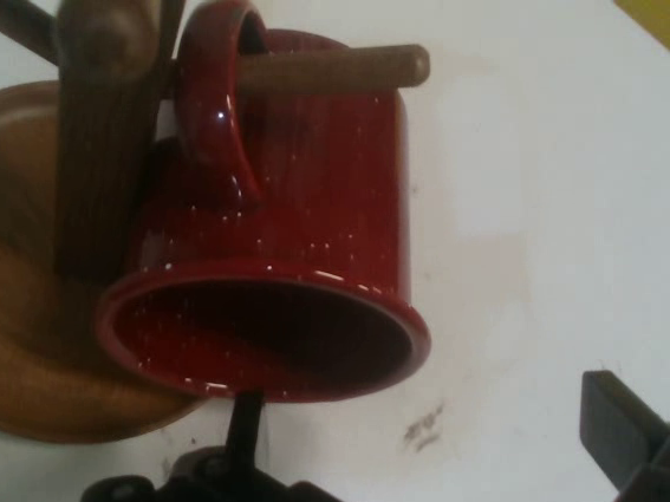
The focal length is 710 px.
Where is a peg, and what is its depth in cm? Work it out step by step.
Position in the image: (329, 70)
Opposite edges: (239, 73), (431, 65)
Apparent size = √((431 − 239)² + (73 − 65)²) = 192 px
Real size ≈ 4.2 cm
Distance = focal length × real size ÷ apparent size = 710 × 4.2 ÷ 192 = 15.5 cm
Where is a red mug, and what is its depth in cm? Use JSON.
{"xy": [292, 236], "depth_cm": 17.7}
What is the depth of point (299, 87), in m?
0.160
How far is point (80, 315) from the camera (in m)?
0.268
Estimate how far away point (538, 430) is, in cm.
31.9
